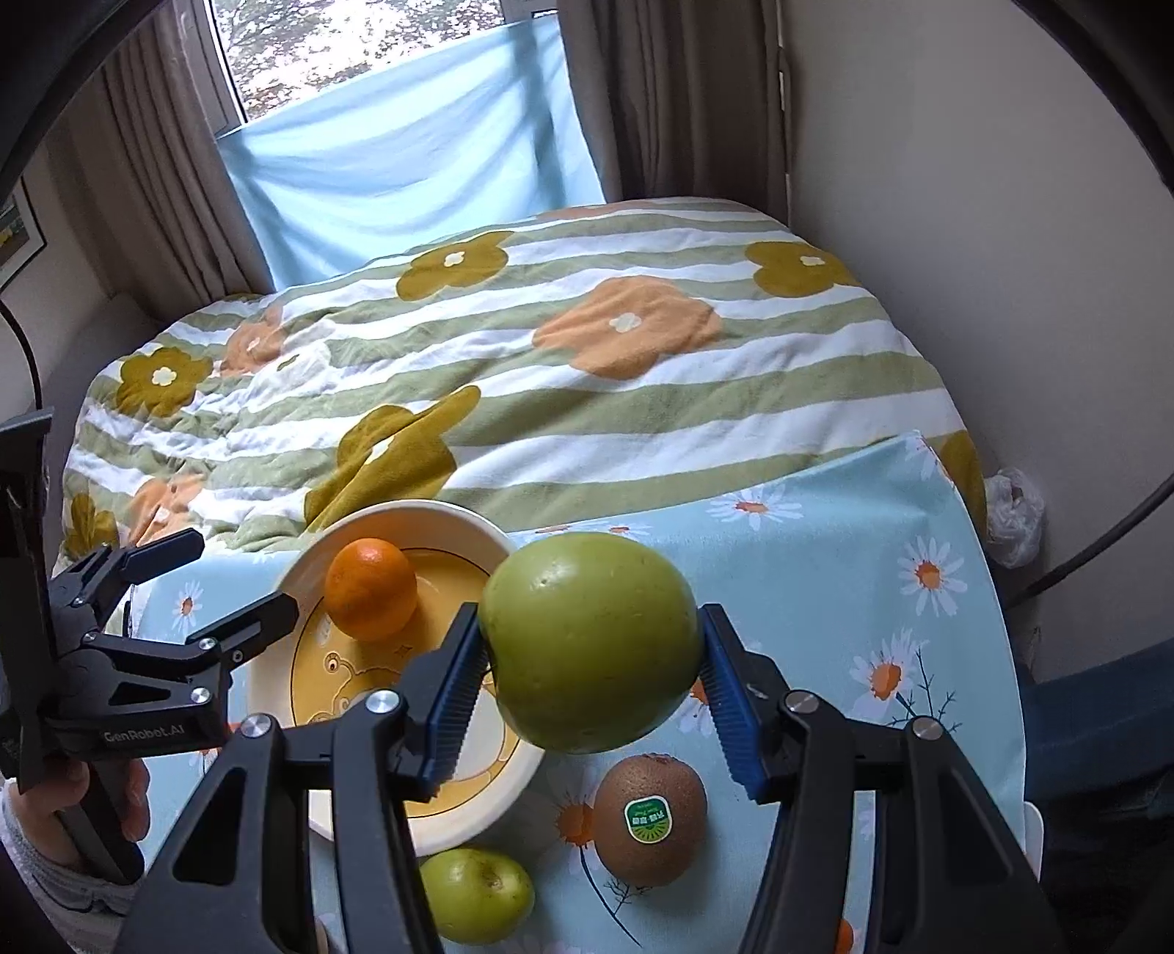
Is the green apple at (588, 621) too wide for gripper fingers that max out at 4 inches?
=> nope
Along the horizontal axis of the image, is the green apple left or right of the orange at (368, 594)?
=> right
If the gripper picked up the green apple, would it bring it closer to the camera or farther from the camera to place it at the orange at (368, 594)?
=> farther
